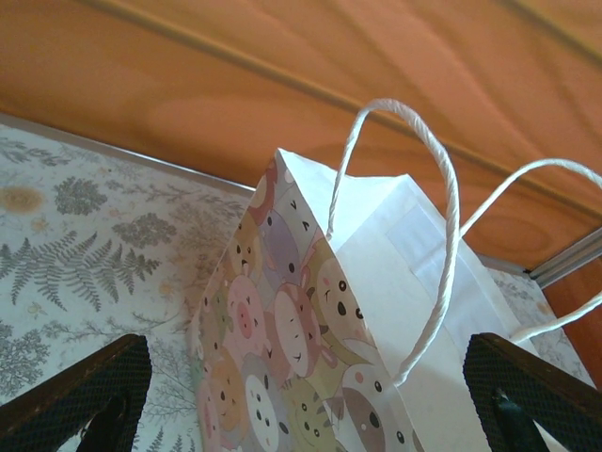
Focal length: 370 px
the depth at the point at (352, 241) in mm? I'd estimate 292 millimetres.
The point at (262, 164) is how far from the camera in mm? I'd estimate 598 millimetres.
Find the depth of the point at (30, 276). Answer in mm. That's 367 millimetres.
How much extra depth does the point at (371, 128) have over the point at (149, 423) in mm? The point at (371, 128) is 230 millimetres farther back.
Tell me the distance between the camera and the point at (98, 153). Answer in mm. Roughly 502 millimetres.
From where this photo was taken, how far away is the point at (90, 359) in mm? Approximately 76 millimetres.
